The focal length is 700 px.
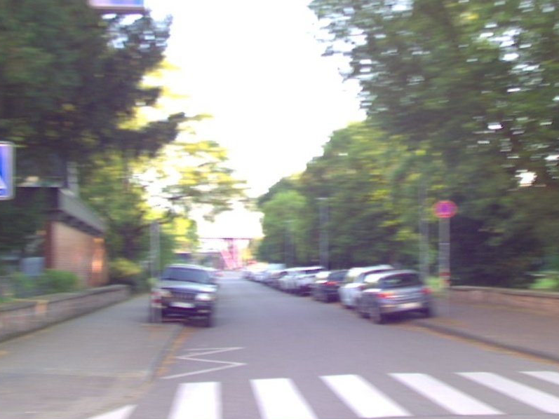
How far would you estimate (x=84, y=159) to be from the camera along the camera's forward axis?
804 inches

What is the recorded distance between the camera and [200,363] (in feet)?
39.1

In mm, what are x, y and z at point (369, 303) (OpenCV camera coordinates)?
(2579, 2616, 20028)

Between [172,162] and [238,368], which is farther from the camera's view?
[172,162]

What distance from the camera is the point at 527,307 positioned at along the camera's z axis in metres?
20.2

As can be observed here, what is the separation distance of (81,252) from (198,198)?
59.8ft

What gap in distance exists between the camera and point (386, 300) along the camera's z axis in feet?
65.2

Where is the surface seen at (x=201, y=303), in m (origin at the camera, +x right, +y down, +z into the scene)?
(-2.16, 2.56, 19.30)

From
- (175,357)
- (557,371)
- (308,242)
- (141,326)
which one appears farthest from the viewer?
(308,242)

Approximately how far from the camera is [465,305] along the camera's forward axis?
24.4 m

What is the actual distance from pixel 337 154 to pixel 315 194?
3702mm

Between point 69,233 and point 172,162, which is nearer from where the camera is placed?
point 69,233

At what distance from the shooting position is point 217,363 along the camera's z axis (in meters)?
11.9

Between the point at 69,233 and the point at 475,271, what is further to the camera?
the point at 475,271

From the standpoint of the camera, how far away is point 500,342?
13797 mm

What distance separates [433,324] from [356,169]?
30.8m

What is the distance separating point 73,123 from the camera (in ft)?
61.0

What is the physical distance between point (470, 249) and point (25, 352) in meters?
22.2

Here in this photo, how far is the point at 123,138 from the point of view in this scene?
19.5 m

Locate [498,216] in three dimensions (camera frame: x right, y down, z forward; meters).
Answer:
(9.01, 0.31, 29.00)

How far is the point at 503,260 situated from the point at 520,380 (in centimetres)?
2058

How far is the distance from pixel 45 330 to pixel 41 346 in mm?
3449

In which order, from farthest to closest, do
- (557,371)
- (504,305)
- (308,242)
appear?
(308,242), (504,305), (557,371)
